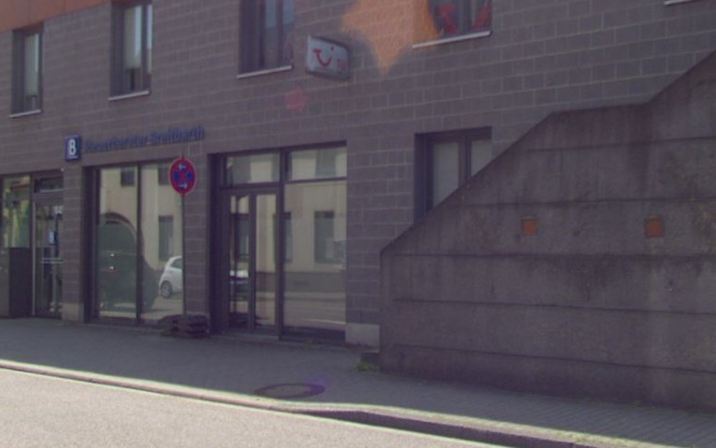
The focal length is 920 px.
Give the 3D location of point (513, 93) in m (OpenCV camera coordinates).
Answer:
(1.94, -1.60, 11.83)

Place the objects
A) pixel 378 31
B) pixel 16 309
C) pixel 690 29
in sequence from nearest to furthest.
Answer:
pixel 690 29 → pixel 378 31 → pixel 16 309

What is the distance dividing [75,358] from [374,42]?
6013mm

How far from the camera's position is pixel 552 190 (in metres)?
9.25

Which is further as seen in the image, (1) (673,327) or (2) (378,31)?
(2) (378,31)

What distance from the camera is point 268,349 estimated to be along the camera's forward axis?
13197 millimetres

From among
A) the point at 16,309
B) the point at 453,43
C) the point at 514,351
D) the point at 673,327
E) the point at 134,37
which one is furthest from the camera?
the point at 16,309

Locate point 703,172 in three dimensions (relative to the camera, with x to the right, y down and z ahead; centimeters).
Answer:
(304, -44, 835)

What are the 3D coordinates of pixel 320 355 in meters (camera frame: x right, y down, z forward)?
(-0.52, 1.69, 12.12)

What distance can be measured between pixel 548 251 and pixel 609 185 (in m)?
0.88

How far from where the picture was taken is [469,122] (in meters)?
12.2

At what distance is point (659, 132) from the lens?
860cm

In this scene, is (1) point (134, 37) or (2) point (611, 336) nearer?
(2) point (611, 336)

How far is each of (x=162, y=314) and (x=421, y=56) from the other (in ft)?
23.0

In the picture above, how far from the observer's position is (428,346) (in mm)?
10064

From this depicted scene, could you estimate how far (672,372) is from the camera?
8.47 metres

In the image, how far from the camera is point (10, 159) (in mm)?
19013

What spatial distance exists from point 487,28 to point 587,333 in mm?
4950

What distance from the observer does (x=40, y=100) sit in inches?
746

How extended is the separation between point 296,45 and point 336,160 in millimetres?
1823

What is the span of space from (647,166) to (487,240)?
5.88 feet

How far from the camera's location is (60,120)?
1796cm

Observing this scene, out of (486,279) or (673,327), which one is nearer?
(673,327)
